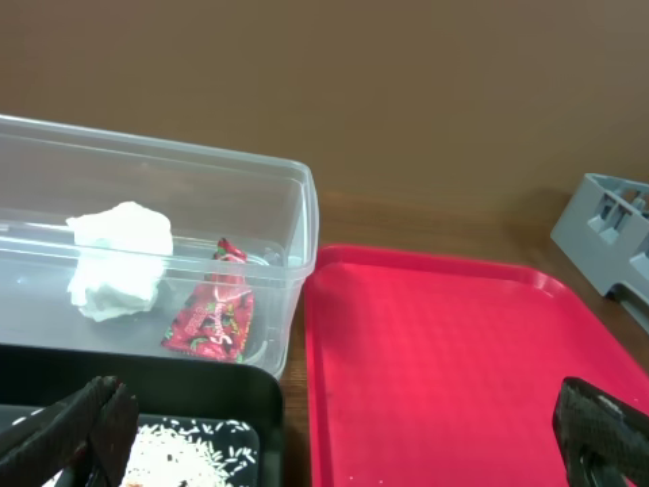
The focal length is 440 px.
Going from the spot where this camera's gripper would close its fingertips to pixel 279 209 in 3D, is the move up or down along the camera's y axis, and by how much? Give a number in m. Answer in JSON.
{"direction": "up", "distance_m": 0.067}

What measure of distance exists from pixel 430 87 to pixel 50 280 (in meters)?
0.473

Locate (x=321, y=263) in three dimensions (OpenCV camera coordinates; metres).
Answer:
(-0.003, 0.020, 0.456)

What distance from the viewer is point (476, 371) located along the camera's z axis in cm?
35.9

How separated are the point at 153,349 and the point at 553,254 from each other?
1.687 ft

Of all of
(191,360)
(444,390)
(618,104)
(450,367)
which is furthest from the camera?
(618,104)

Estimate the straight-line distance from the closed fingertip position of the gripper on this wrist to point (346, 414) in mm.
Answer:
223

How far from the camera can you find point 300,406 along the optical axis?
11.91 inches

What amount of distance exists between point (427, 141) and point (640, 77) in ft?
0.982

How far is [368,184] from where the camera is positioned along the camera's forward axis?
0.630 m

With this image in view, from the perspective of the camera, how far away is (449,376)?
1.139 ft

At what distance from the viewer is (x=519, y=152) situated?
0.617m

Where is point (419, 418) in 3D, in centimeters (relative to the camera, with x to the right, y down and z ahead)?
(6.8, 12.4, 30.7)

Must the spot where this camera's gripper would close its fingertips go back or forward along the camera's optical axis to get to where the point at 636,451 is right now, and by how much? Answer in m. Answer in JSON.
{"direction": "back", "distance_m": 0.029}

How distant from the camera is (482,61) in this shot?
550mm

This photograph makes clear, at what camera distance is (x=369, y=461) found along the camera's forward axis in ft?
0.895

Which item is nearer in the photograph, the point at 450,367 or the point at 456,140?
the point at 450,367

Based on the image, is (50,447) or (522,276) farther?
(522,276)

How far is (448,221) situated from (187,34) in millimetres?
410

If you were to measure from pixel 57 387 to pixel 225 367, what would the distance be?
99 mm

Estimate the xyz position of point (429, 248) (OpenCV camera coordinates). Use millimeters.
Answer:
(129, 6, 535)

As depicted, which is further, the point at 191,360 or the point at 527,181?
the point at 527,181

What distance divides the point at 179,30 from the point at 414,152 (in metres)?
0.331

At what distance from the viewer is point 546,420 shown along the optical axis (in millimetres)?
325

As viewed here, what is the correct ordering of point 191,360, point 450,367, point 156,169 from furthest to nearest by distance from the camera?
point 156,169
point 450,367
point 191,360

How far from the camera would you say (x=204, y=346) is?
0.315 metres

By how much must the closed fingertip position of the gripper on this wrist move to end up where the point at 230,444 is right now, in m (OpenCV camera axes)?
(-0.060, 0.087, 0.171)
